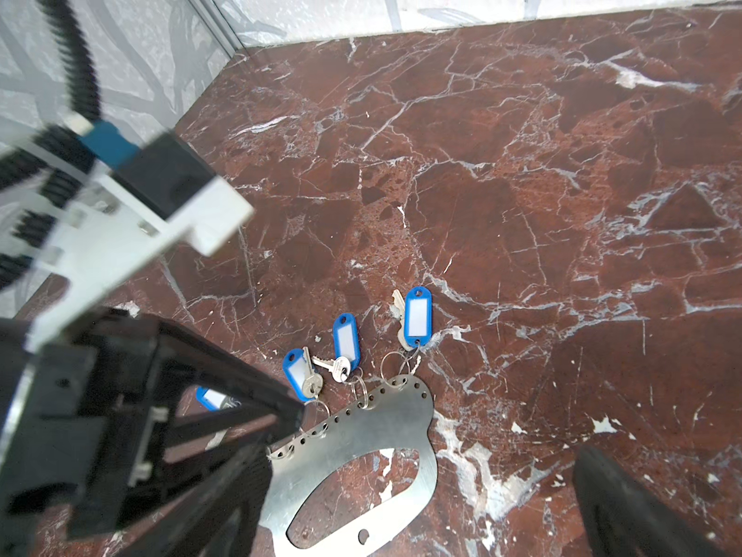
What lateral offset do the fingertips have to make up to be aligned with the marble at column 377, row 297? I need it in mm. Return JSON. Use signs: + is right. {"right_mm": -31}
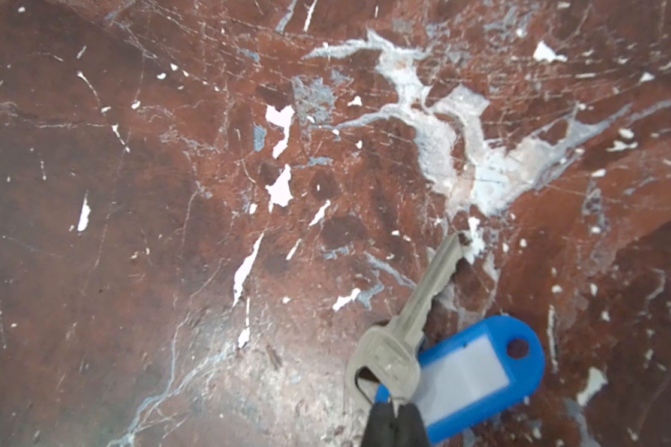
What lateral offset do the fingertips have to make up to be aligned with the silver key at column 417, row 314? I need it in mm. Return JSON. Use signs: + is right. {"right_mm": 9}
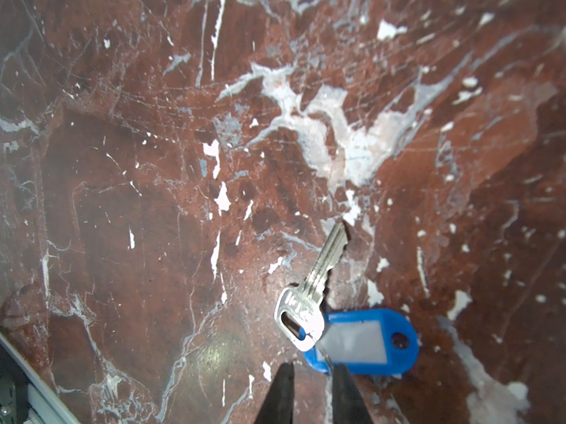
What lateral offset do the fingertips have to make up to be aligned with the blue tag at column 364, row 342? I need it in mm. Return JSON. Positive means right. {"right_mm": 23}
